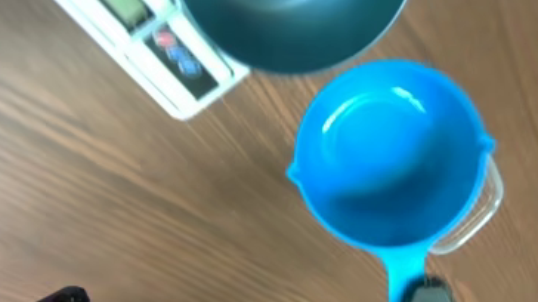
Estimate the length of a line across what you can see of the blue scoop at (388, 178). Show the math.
True size ≈ 8.4 cm
Opposite edges: (326, 228), (474, 110)
Apparent size = √((474 - 326)² + (228 - 110)²) = 189 px
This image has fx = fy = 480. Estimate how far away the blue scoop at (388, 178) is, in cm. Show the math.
Depth = focal length × true size / apparent size = 480 × 8.4 / 189 = 21.3 cm
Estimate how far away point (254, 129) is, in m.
0.449
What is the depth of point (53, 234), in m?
0.408
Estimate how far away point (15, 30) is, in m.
0.329
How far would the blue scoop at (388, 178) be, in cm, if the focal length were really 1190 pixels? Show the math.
Depth = focal length × true size / apparent size = 1190 × 8.4 / 189 = 52.9 cm
